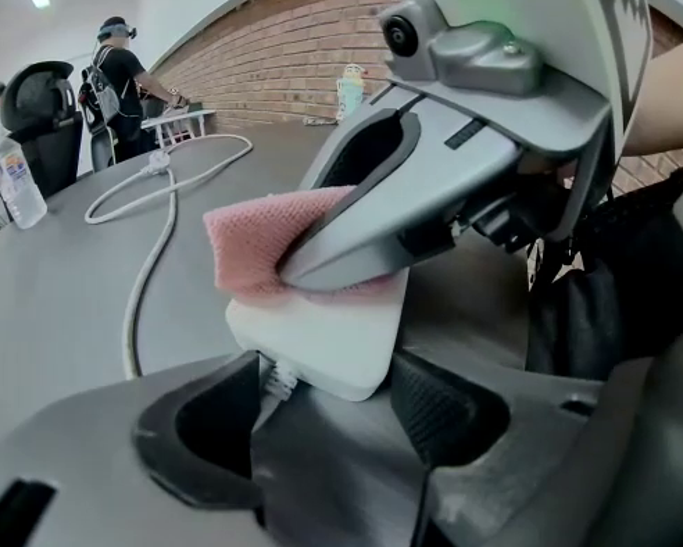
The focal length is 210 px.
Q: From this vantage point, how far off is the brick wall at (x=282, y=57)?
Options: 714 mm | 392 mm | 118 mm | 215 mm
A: 714 mm
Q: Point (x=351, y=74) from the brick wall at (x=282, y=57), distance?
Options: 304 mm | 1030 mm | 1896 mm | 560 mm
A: 560 mm
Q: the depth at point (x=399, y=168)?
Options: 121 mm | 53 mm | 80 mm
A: 80 mm
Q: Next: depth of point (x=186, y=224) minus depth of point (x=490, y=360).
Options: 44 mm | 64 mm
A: 64 mm
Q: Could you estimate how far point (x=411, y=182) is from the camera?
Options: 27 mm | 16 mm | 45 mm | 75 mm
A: 75 mm
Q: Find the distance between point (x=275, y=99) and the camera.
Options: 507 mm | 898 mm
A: 898 mm
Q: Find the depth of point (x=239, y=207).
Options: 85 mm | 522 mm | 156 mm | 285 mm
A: 85 mm
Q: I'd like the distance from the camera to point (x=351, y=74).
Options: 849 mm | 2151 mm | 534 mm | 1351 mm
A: 534 mm
